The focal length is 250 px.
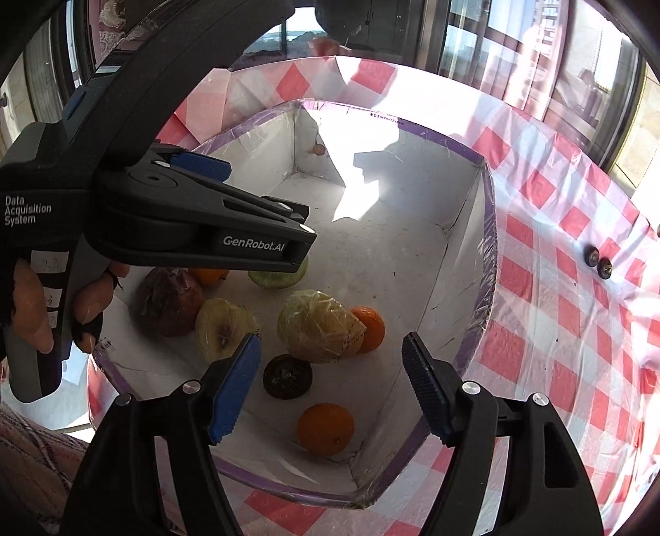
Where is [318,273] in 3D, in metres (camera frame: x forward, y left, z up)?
(0.262, 0.013, 0.001)

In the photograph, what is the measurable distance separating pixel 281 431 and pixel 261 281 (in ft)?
0.439

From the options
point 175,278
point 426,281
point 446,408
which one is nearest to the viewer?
point 446,408

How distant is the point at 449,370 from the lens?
8.3 cm

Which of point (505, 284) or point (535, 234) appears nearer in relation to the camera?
point (505, 284)

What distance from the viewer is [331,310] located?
0.171 metres

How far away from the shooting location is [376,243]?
28.7 centimetres

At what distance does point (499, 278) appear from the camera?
0.881ft

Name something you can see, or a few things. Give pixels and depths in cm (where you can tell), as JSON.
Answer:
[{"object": "small dark round fruit", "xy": [288, 376], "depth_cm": 18.1}, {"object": "dark red fruit", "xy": [167, 300], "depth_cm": 17.4}, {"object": "white box", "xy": [462, 255]}, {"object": "checked cloth", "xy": [577, 330]}]

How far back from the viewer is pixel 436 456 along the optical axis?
0.532ft

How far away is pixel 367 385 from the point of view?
20.0 cm

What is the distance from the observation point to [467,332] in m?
0.119

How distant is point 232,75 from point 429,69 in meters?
0.326

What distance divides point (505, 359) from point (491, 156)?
313mm

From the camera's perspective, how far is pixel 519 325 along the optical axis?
23.3cm

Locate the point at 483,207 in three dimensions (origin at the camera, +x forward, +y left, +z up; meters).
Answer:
(0.184, -0.129, 0.057)

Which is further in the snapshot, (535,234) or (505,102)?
(505,102)

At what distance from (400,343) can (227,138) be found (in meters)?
0.265
